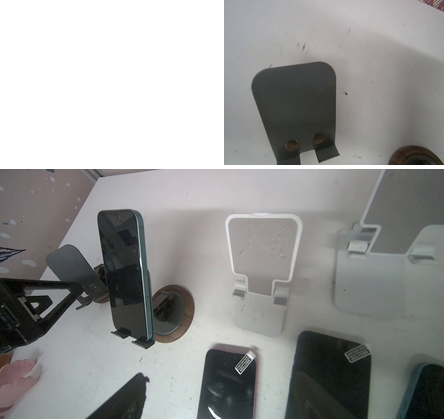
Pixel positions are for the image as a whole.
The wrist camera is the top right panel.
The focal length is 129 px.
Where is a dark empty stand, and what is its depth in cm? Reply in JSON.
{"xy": [296, 110], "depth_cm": 11.7}
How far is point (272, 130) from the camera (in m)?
0.119
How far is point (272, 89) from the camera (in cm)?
10.1
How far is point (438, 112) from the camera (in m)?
0.212
